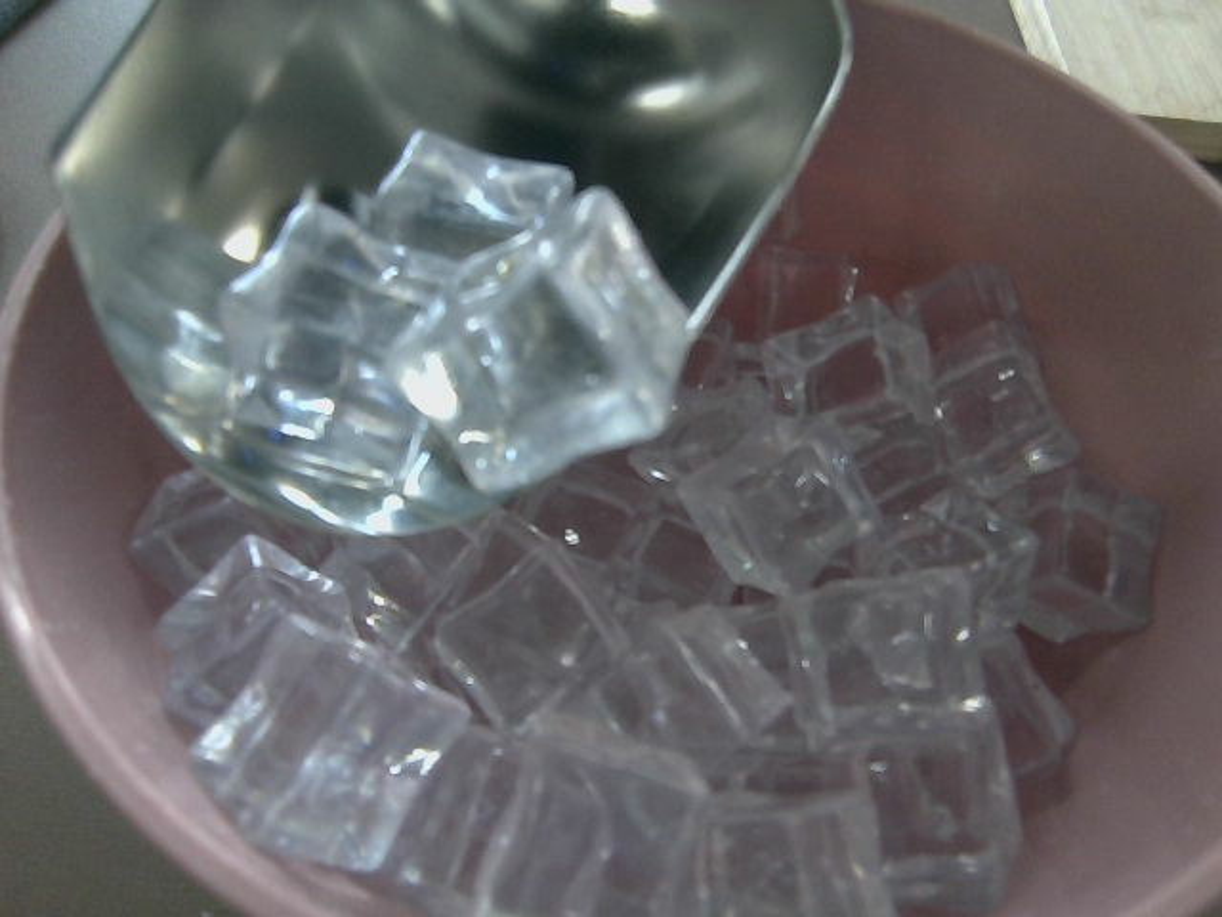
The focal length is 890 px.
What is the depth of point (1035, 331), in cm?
20.1
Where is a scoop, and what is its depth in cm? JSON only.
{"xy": [690, 106], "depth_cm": 17.4}
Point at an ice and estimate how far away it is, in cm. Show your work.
Pixel: (545, 362)
Endpoints: (435, 425), (662, 284)
Span in the image = √((662 − 435)² + (425 − 284)²) = 267 px
Physical span ≈ 4.2 cm
Distance = focal length × physical span / span in the image = 890 × 4.2 / 267 = 14.0 cm
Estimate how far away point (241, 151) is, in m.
0.156
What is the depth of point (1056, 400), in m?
0.199
